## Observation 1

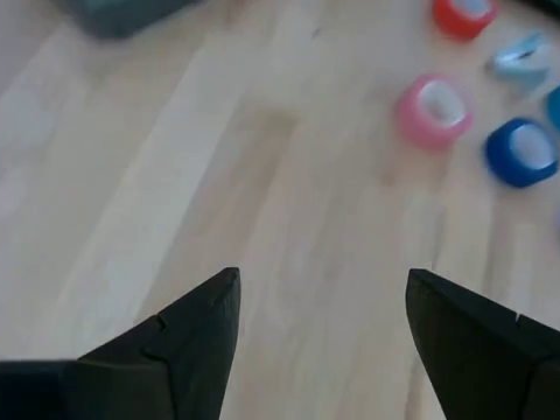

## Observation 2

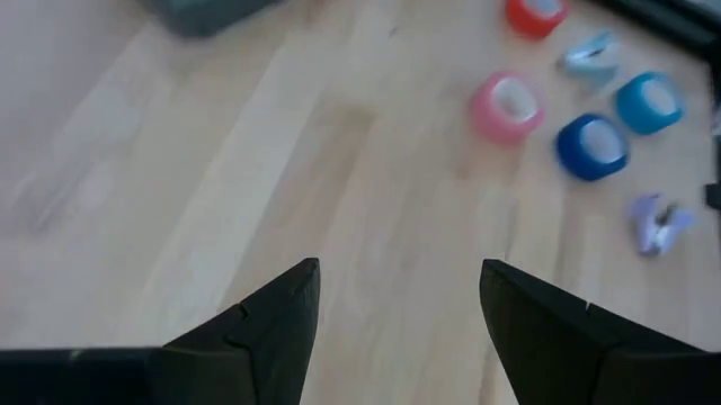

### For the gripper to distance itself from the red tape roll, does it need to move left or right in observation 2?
left

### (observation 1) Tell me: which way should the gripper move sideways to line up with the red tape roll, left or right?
right

